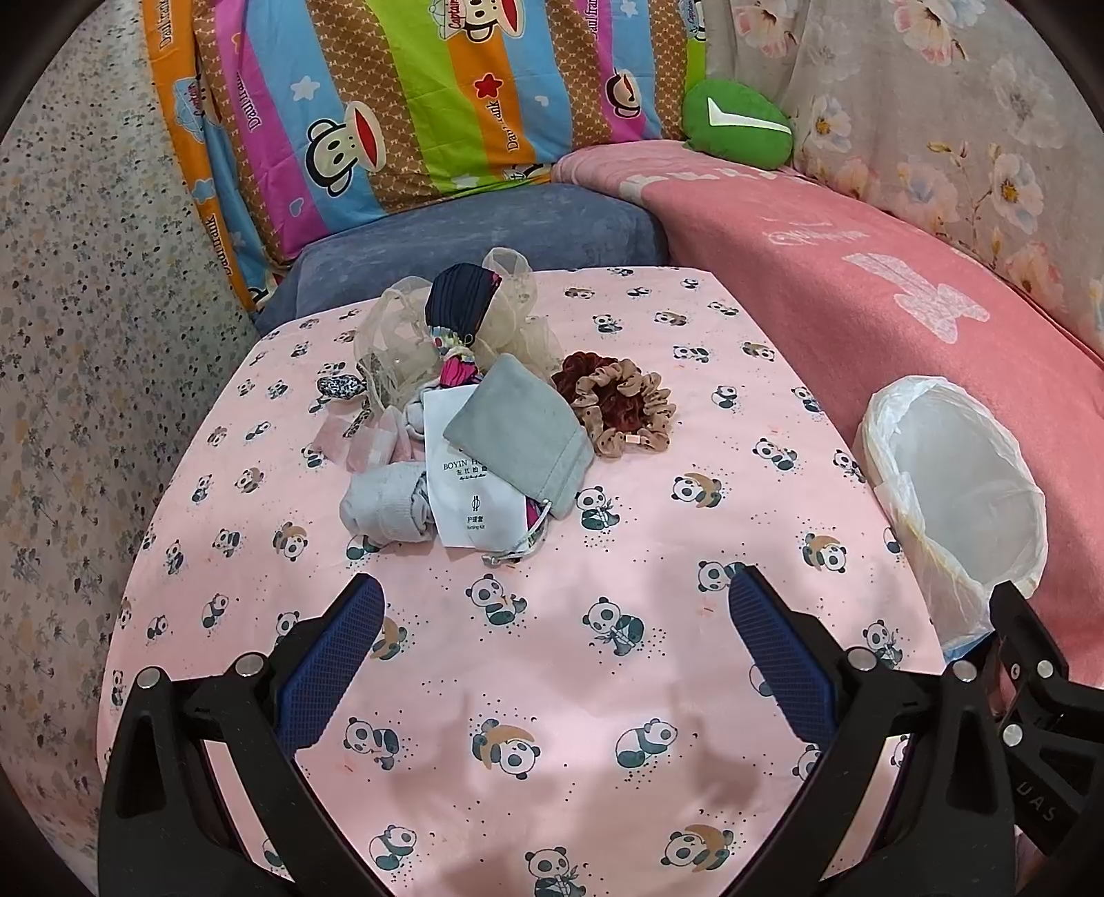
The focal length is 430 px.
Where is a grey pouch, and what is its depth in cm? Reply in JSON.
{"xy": [515, 425], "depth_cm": 27.1}
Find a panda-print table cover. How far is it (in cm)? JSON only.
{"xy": [561, 724], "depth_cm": 18.6}
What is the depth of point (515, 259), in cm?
33.7
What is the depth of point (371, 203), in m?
0.81
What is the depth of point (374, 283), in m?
0.61
